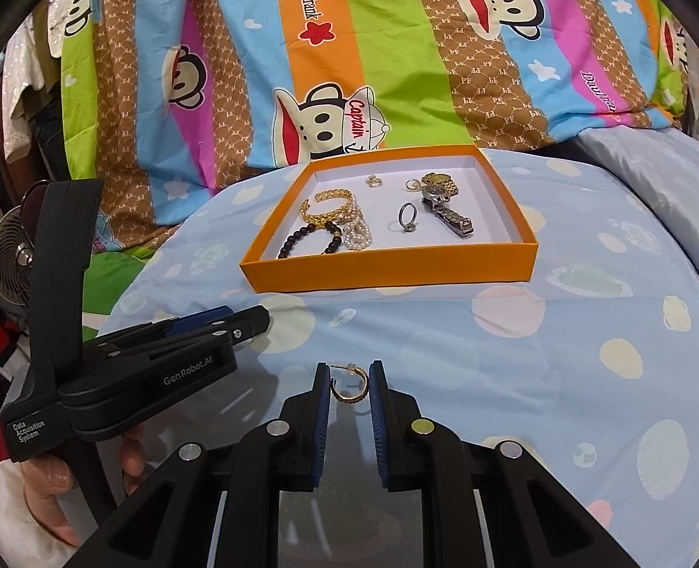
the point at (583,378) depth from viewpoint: 112 mm
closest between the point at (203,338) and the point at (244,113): the point at (203,338)
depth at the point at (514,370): 130 mm
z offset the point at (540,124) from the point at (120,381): 254 mm
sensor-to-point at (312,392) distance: 96 mm
